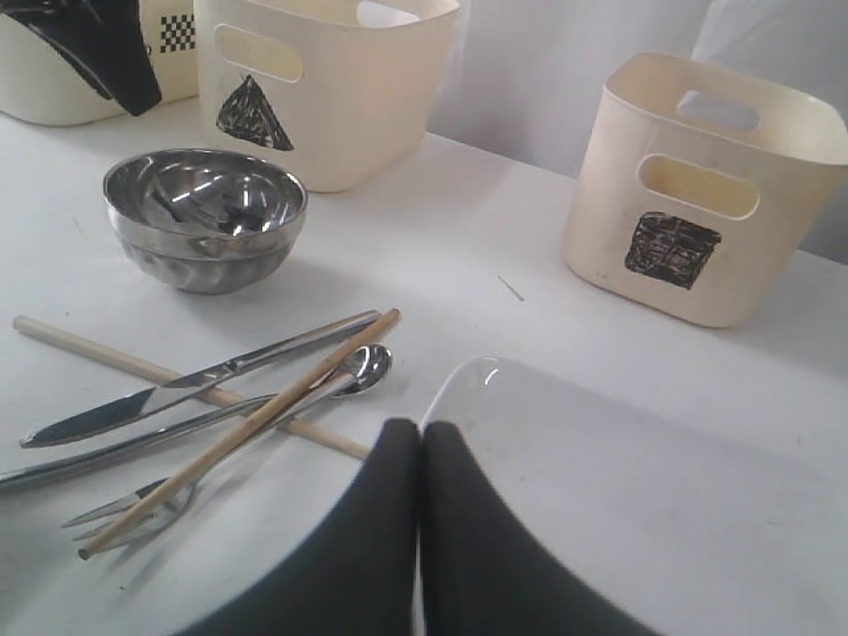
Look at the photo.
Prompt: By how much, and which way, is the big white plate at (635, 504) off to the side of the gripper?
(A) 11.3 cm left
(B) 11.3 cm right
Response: B

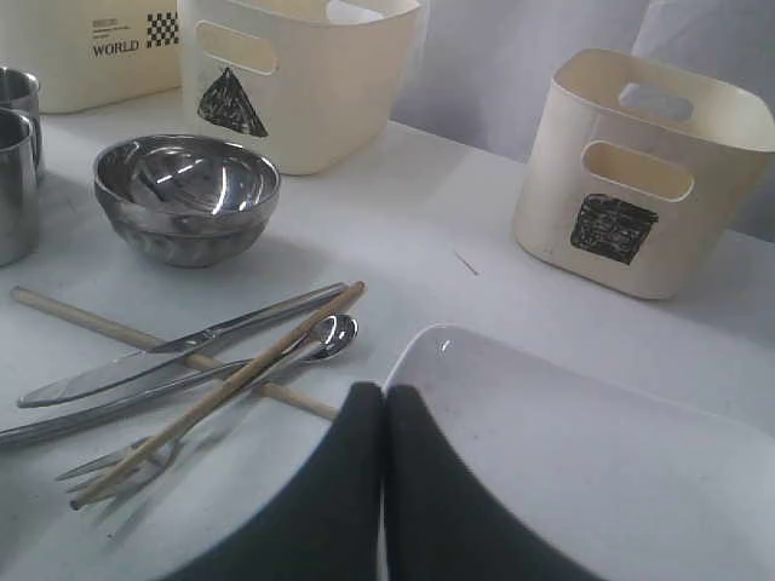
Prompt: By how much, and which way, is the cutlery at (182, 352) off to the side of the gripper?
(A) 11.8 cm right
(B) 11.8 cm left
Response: B

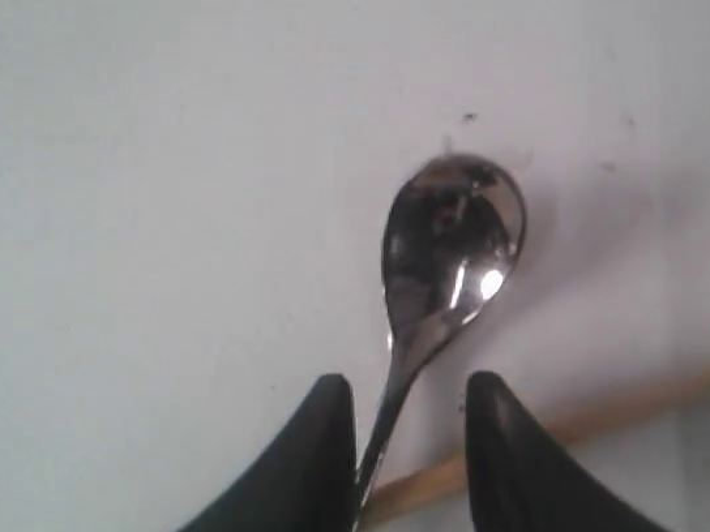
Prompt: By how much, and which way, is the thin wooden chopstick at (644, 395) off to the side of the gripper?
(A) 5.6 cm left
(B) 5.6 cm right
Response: B

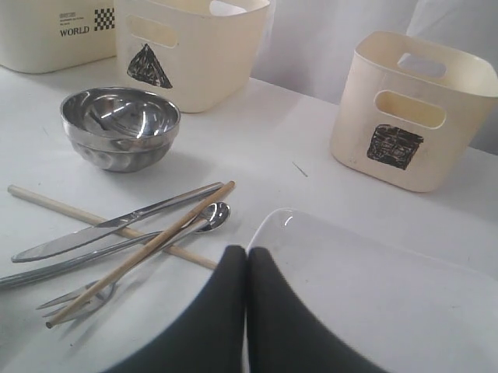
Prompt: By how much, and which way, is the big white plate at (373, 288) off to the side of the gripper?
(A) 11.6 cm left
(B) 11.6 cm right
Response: B

